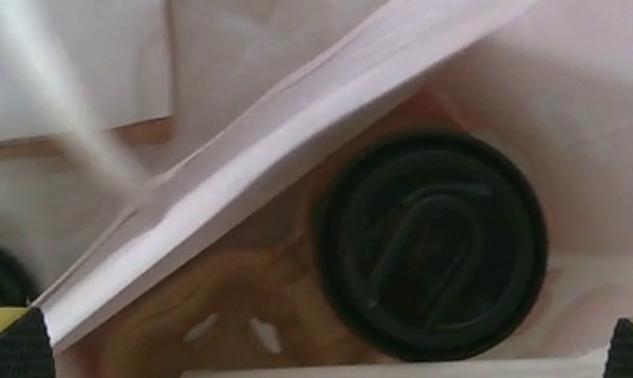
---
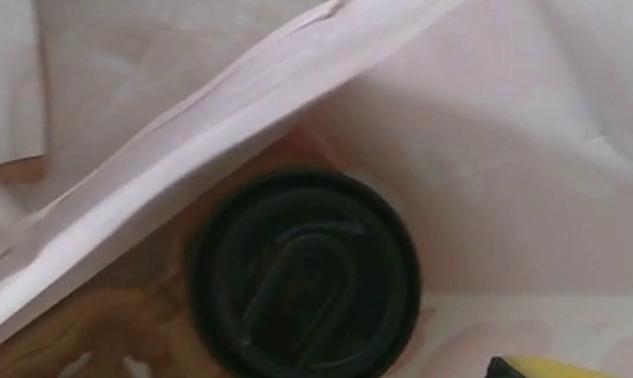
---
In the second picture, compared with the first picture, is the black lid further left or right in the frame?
Left.
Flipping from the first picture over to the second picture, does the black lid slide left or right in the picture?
Left.
